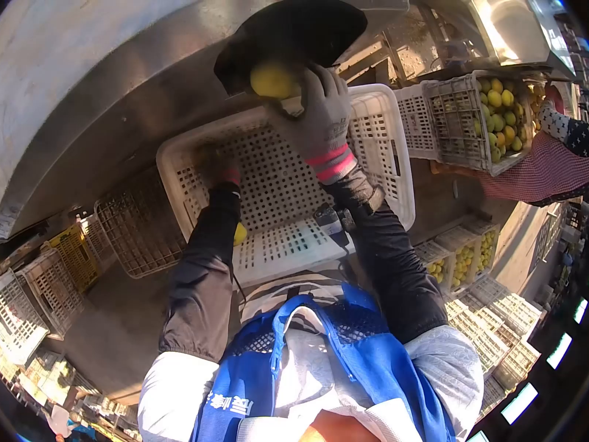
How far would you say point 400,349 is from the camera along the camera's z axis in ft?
0.70

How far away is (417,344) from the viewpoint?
9.03 inches

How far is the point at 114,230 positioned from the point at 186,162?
518 mm

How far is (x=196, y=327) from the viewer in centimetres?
24.2

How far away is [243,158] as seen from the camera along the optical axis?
26.31 inches

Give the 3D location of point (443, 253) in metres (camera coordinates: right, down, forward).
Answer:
(1.097, 0.245, 1.390)

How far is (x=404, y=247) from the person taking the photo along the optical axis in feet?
1.07

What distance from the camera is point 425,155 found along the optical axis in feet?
2.78

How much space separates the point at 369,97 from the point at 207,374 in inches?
25.01

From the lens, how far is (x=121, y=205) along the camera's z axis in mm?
679

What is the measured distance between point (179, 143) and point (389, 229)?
1.385ft

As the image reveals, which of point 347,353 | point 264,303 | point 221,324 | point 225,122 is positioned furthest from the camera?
point 264,303

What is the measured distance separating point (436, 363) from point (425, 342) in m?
0.04

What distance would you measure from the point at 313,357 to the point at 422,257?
1.61m

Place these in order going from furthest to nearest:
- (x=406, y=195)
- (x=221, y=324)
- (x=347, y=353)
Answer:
(x=406, y=195) > (x=221, y=324) > (x=347, y=353)

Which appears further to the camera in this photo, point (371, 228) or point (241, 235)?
point (241, 235)

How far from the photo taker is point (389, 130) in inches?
19.00

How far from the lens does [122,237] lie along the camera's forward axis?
72.0 centimetres

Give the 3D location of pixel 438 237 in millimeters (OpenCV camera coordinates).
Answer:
(1234, 156, 1658)

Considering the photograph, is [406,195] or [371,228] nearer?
[371,228]

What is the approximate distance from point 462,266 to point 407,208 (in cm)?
152.2

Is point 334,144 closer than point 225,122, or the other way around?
point 334,144

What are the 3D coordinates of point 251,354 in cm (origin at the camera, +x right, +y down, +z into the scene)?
(-5.2, 17.1, 25.1)
